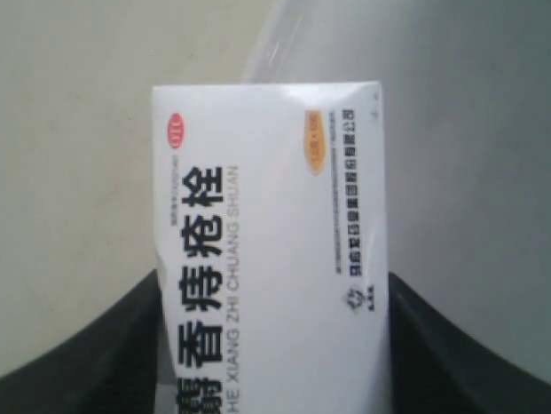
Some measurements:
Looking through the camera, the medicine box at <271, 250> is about 9.6cm away.
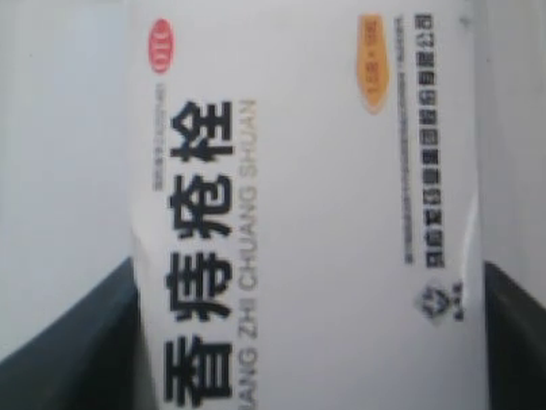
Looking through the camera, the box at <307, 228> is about 9.6cm away.
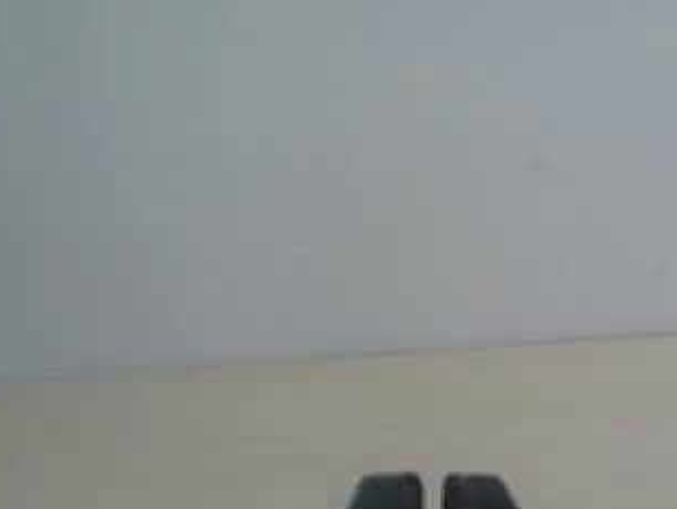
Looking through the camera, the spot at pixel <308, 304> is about 67.3cm away.
